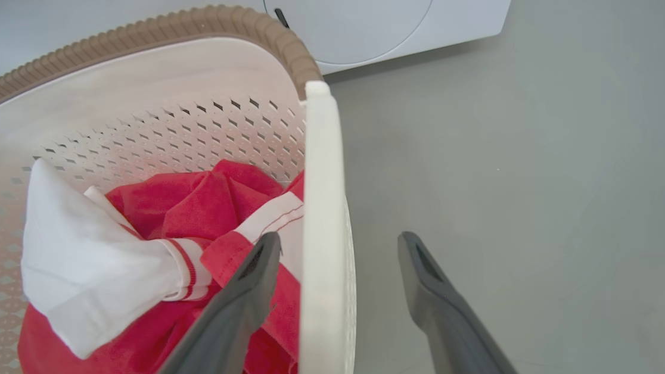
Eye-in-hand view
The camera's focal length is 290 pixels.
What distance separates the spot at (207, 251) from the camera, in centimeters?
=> About 15.4 centimeters
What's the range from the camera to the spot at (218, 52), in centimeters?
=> About 16.1 centimeters
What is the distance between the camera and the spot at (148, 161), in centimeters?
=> About 24.1 centimeters
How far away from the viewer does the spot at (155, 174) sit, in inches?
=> About 9.8 inches
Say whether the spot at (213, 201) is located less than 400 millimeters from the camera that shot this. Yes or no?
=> Yes
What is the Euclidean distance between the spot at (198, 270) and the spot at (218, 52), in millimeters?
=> About 119 millimeters
